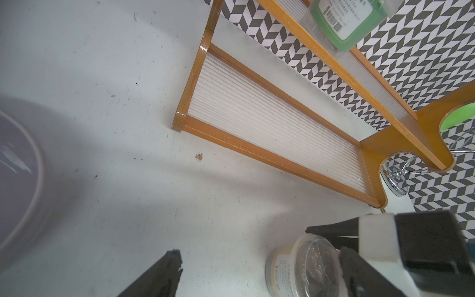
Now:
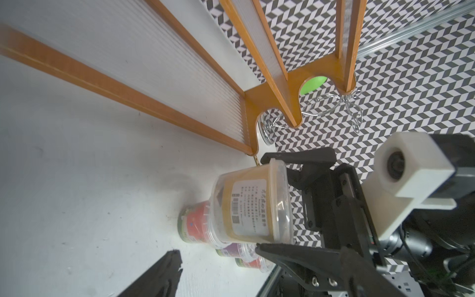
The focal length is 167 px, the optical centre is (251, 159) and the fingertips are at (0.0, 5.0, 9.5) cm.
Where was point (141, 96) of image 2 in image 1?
[280, 158]
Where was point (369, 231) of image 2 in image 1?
out of view
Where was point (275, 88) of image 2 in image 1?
[405, 130]
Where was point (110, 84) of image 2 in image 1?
[264, 153]
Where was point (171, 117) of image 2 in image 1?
[302, 172]
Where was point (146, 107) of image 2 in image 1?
[285, 165]
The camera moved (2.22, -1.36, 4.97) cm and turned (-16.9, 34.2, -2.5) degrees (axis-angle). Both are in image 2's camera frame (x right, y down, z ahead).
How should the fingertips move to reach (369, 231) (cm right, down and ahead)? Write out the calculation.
Match in image 1: out of view, so can't triangulate
Depth by eye ≈ 14.7 cm
Right of the camera ≈ 10.3 cm
Down from the camera ≈ 5.9 cm
From the fingertips = (right, down, depth) − fingertips = (10.3, 5.9, 14.7) − (0.0, 5.0, 9.5) = (10.3, 0.9, 5.2) cm
Between the fingers? no
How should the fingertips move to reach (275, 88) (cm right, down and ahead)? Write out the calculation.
Match in image 1: (405, 130)
Lens distortion: small
Corrected for the turn = (405, 130) rotated by (16.9, -34.2, 2.5) degrees = (283, 93)
Parallax in x = 283 − 275 = 8 px, too small to triangulate
Depth by eye ≈ 28.3 cm
Right of the camera ≈ 4.1 cm
Down from the camera ≈ -11.3 cm
From the fingertips = (right, down, depth) − fingertips = (4.1, -11.3, 28.3) − (0.0, 5.0, 9.5) = (4.1, -16.3, 18.8) cm
Between the fingers? no
